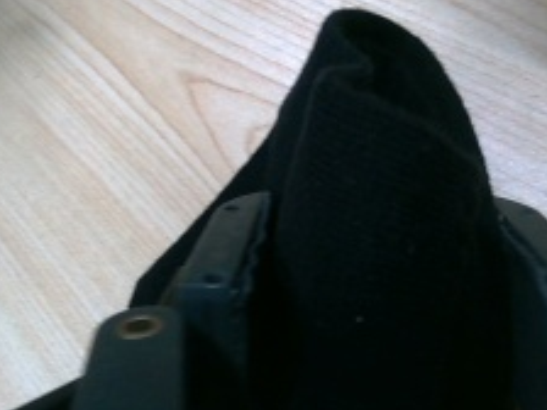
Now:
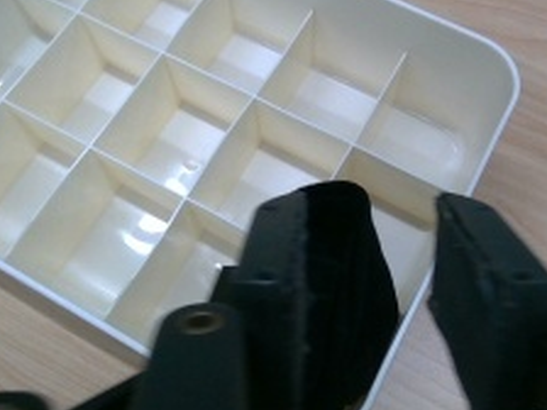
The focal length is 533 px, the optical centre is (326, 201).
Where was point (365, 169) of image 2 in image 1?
out of view
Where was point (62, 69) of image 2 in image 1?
out of view
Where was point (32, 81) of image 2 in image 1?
out of view
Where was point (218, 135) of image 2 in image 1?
out of view
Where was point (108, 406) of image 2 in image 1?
on the gripper
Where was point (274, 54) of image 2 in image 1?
out of view
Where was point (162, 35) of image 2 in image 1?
out of view
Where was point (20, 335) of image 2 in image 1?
out of view
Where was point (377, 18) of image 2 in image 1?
out of view
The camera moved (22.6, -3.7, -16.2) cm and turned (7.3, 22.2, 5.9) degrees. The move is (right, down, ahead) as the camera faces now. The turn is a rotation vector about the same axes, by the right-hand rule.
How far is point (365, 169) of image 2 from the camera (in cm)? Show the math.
Match in image 1: out of view, so can't triangulate
Estimated depth ~ 27.7 cm
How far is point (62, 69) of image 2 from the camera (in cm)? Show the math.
Match in image 1: out of view, so can't triangulate
Estimated depth ~ 29.8 cm
